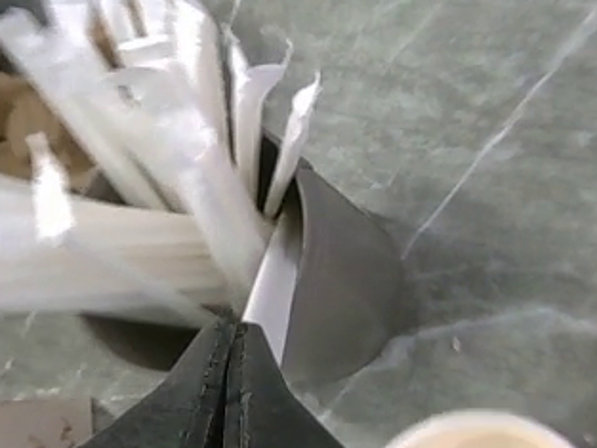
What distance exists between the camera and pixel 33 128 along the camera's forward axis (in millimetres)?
443

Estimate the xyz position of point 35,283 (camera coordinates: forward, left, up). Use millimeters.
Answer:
(257, 92, -21)

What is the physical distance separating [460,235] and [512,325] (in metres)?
0.054

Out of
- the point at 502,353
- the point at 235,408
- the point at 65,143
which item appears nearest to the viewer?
the point at 235,408

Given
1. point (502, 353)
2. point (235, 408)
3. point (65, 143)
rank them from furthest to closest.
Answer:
point (65, 143), point (502, 353), point (235, 408)

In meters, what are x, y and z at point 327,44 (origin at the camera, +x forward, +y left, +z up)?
(0.452, -0.016, 0.107)

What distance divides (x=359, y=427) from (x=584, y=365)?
11.8 centimetres

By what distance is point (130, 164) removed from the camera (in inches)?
10.20

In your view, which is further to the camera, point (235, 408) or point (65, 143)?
point (65, 143)

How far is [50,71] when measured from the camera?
23.9 centimetres

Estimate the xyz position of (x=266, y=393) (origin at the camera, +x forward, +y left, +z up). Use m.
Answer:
(0.102, 0.005, -0.023)

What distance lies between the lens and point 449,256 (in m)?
0.403

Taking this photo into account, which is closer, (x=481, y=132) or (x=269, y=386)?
(x=269, y=386)

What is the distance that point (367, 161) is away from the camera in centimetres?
42.9

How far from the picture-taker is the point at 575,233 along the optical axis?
384 millimetres

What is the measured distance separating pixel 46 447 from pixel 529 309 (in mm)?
272

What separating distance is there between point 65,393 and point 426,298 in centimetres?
23.5

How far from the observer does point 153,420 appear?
91 millimetres

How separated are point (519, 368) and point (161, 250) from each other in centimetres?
20.3

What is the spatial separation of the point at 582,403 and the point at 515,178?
11.8 centimetres

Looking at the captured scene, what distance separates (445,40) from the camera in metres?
0.426

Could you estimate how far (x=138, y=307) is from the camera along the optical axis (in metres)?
0.290
